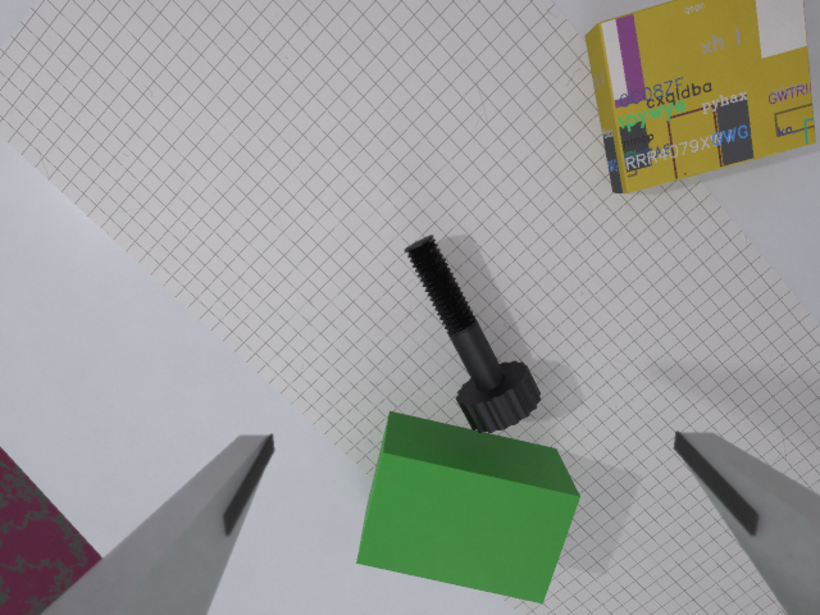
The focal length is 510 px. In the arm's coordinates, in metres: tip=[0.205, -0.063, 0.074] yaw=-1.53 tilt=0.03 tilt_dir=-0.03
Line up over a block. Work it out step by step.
Block: at (467, 508)
Going straight down, the gripper lands at: (447, 313)
Gap right in the image: about 0.007 m
Gap up in the image: about -0.088 m
Image right, in the arm's axes = (cos(yaw), sin(yaw)) = (cos(-1.53), sin(-1.53)) = (0.041, -0.999)
Image up, in the arm's axes = (-sin(yaw), cos(yaw)) = (0.999, 0.041)
Move = gap right * image right + gap up * image up = 0.007 * (0.041, -0.999) + (-0.088) * (0.999, 0.041) = (-0.088, -0.011) m
Target = tip + move = (0.205, -0.063) + (-0.088, -0.011) = (0.117, -0.074) m
Length of the move = sqrt((-0.088)^2 + (-0.011)^2) = 0.089 m
Lined up already (within 0.02 m)? 0.089 >= 0.02, so no
